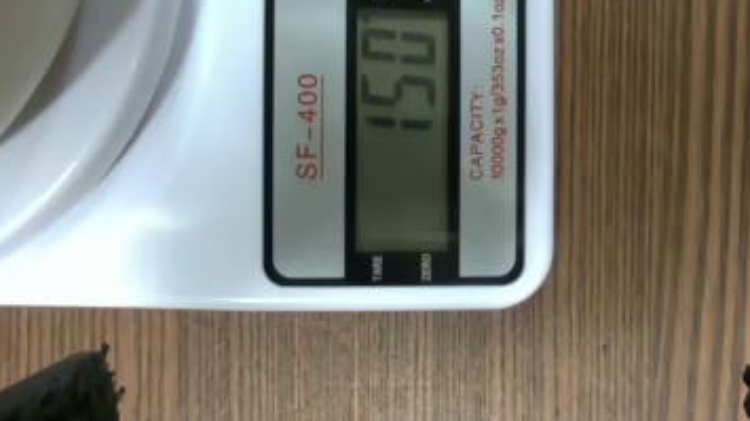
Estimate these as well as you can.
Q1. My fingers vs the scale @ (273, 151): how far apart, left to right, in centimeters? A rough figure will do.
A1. left: 4

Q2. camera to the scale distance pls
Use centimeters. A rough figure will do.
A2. 15

